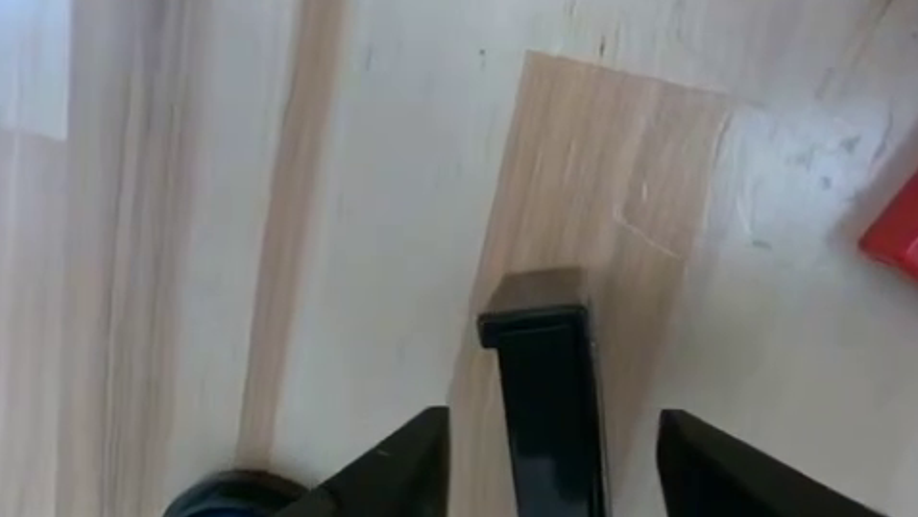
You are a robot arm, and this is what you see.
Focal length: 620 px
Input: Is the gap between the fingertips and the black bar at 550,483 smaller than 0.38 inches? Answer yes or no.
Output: no
